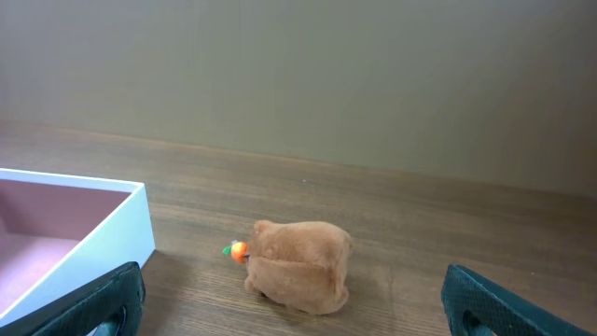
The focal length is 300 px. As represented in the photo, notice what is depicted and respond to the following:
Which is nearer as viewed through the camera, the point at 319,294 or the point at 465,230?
the point at 319,294

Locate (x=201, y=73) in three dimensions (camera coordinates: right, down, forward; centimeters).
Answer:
(-18.5, -18.6, 59.7)

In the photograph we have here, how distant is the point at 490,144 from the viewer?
1.877ft

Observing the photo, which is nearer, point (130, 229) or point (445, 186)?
point (130, 229)

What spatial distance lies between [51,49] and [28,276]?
0.530 metres

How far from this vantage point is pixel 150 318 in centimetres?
28.0

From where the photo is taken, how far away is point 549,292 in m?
0.354

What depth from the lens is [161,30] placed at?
573mm

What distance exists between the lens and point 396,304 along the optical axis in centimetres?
32.0

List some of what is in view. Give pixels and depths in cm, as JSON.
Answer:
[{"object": "brown plush toy", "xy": [298, 264], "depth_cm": 25.6}]

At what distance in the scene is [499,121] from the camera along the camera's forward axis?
1.813ft

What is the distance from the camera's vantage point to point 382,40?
1.720ft

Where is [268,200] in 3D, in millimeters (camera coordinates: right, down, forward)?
(-44, 53, 485)

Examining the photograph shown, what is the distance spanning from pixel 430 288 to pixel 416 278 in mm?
19

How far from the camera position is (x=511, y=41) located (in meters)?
0.496

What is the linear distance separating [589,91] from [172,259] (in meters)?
0.704

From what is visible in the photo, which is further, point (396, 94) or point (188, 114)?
point (188, 114)

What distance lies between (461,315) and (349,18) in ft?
1.727
